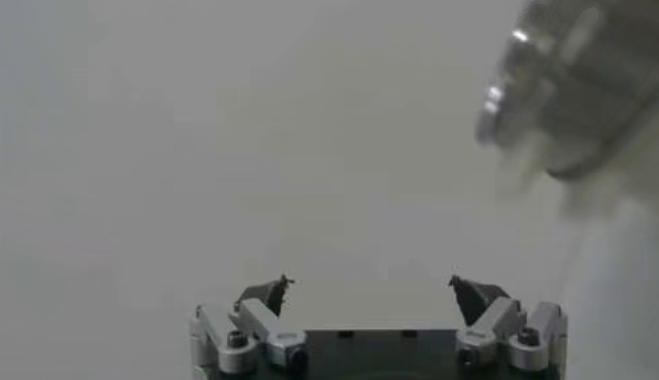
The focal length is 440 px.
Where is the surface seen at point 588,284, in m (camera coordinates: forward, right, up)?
(0.558, 0.339, -0.123)

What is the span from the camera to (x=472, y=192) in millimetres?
629

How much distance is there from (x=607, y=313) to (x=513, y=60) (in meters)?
0.31

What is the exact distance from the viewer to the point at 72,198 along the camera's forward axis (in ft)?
2.17

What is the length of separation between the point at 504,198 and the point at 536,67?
0.23 meters

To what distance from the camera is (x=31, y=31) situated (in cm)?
69.5

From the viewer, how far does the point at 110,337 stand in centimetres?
63.4

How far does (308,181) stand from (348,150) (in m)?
0.07

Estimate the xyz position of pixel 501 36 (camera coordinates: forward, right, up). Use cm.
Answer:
(66.3, 26.6, 23.6)

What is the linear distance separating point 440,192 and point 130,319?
0.48 metres

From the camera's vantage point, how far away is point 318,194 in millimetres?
641

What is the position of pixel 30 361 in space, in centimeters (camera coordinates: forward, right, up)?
(63.3, -42.1, -24.1)

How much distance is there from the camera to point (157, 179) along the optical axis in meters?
0.66

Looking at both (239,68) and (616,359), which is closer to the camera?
(616,359)

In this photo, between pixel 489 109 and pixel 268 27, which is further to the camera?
pixel 268 27

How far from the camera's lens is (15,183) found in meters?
0.67

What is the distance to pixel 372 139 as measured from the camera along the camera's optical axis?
0.65 meters

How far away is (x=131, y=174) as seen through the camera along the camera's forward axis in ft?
2.17

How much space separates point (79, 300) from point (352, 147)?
1.475 ft

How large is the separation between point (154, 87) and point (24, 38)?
0.22 meters

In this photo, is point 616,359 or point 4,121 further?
point 4,121
